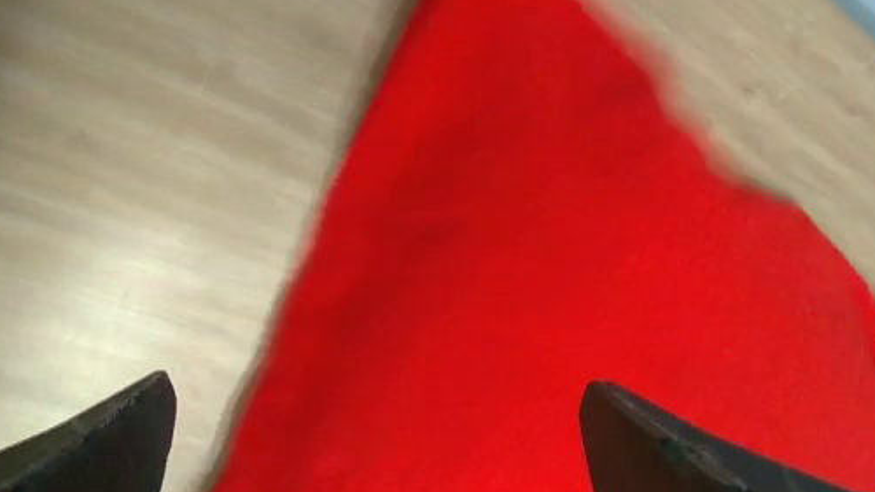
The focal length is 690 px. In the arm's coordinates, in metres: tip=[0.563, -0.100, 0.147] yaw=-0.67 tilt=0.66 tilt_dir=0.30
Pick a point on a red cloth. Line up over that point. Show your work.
Red cloth: at (531, 238)
Going straight down, the gripper lands at: (253, 252)
Offset right in the picture ≈ 0.119 m
Offset up in the picture ≈ -0.007 m (measured parallel to the ground, though from here the point appears above the landing spot)
Picture right, in the arm's axes = (cos(yaw), sin(yaw)) = (cos(-0.67), sin(-0.67)) = (0.784, -0.621)
Picture up, in the arm's axes = (-sin(yaw), cos(yaw)) = (0.621, 0.784)
Move = offset right * picture right + offset up * picture up = 0.119 * (0.784, -0.621) + (-0.007) * (0.621, 0.784) = (0.089, -0.079) m
Goal = tip + move = (0.563, -0.100) + (0.089, -0.079) = (0.652, -0.179) m
Distance to move = sqrt(0.089^2 + (-0.079)^2) = 0.119 m
Lined up before moving (within 0.02 m)? 0.119 >= 0.02, so no
